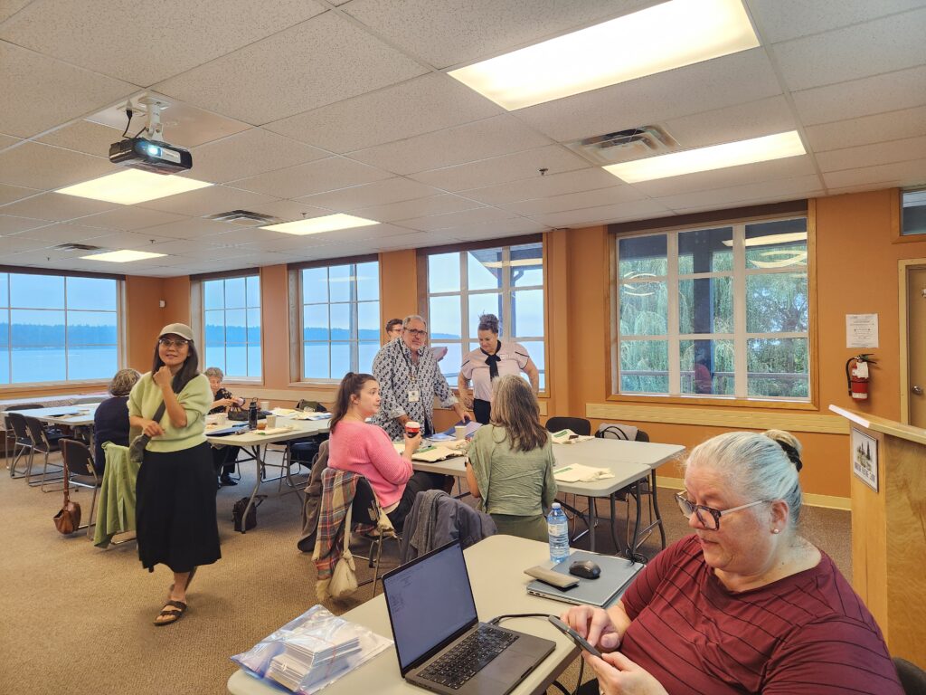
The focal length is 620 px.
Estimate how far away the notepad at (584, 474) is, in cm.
337.8
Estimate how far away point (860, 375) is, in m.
4.937
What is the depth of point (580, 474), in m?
3.363
